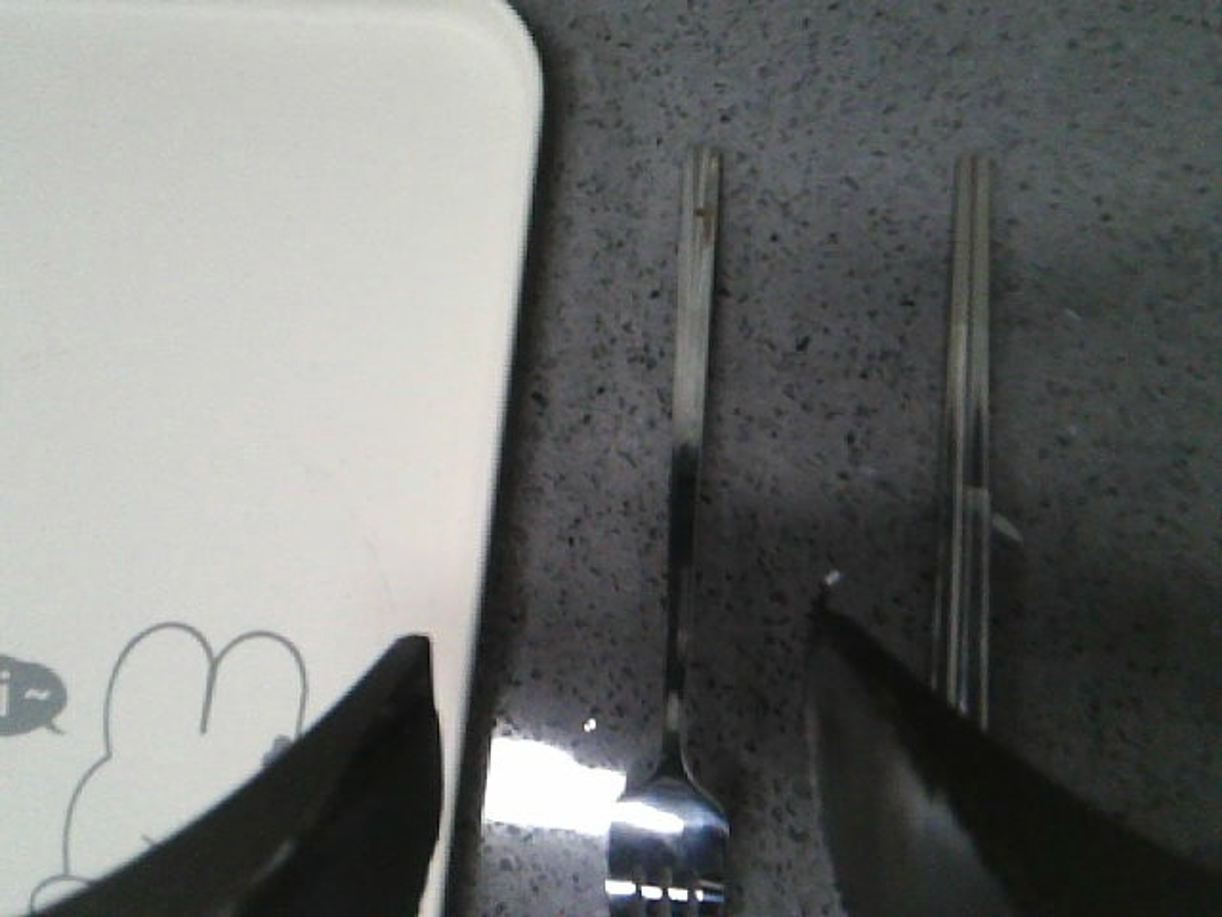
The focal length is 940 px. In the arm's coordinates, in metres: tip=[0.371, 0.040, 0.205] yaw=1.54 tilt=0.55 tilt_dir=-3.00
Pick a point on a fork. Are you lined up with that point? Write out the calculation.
Fork: at (684, 480)
Spot straight below the gripper: (671, 656)
Offset right in the image ≈ 0.004 m
Offset up in the image ≈ 0.039 m
Image right, in the arm's axes = (cos(yaw), sin(yaw)) = (cos(1.54), sin(1.54)) = (0.031, 1.000)
Image up, in the arm's axes = (-sin(yaw), cos(yaw)) = (-1.000, 0.031)
Move = offset right × image right + offset up × image up = 0.004 × (0.031, 1.000) + 0.039 × (-1.000, 0.031) = (-0.039, 0.005) m
Target = tip + move = (0.371, 0.040) + (-0.039, 0.005) = (0.332, 0.045) m
Distance to move = √((-0.039)² + 0.005²) = 0.039 m
Lined up (within 0.02 m)? 0.039 ≥ 0.02, so no
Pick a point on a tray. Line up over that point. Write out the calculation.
Tray: at (249, 344)
Spot straight below the gripper: (671, 656)
Offset right in the image ≈ -0.098 m
Offset up in the image ≈ 0.075 m
Image right, in the arm's axes = (cos(yaw), sin(yaw)) = (cos(1.54), sin(1.54)) = (0.031, 1.000)
Image up, in the arm's axes = (-sin(yaw), cos(yaw)) = (-1.000, 0.031)
Move = offset right × image right + offset up × image up = -0.098 × (0.031, 1.000) + 0.075 × (-1.000, 0.031) = (-0.078, -0.096) m
Target = tip + move = (0.371, 0.040) + (-0.078, -0.096) = (0.293, -0.056) m
Distance to move = √((-0.078)² + (-0.096)²) = 0.124 m
Lined up to begin with (within 0.02 m)? 0.124 ≥ 0.02, so no
